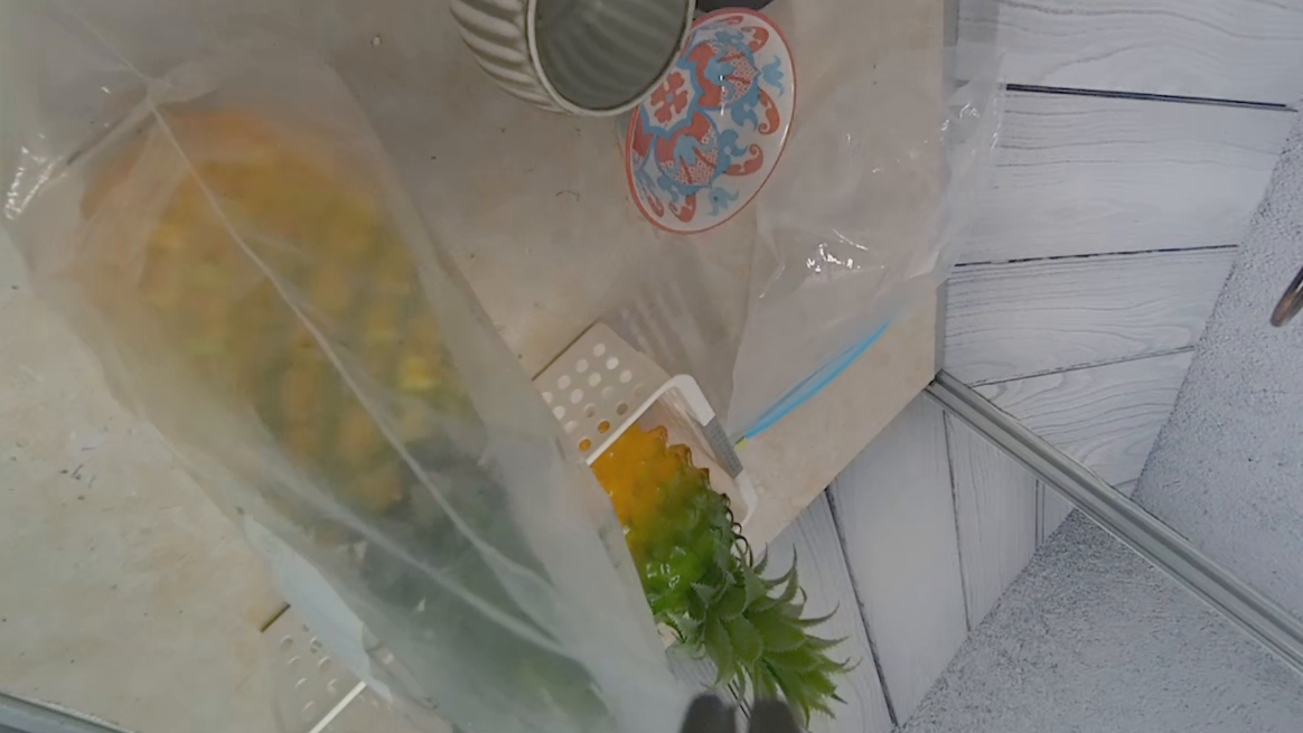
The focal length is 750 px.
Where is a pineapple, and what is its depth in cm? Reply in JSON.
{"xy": [732, 611], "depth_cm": 46.9}
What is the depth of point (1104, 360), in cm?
75.6
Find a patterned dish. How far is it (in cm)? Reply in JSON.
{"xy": [710, 122], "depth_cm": 43.9}
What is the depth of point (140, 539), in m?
0.37
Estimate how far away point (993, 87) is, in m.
0.60
